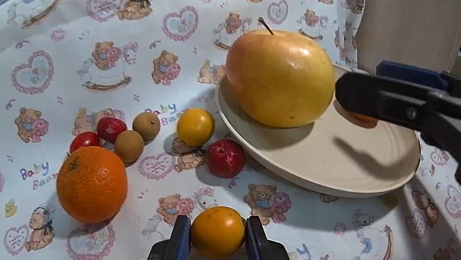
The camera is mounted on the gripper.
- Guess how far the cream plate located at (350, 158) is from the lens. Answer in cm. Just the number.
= 17.3
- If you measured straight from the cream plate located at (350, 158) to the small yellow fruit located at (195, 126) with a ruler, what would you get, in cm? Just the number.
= 12.9
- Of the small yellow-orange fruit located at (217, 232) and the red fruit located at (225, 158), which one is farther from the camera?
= red fruit
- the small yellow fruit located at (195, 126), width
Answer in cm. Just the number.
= 2.9
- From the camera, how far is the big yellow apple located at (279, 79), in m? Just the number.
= 0.146
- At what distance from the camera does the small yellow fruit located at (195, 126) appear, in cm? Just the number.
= 17.3
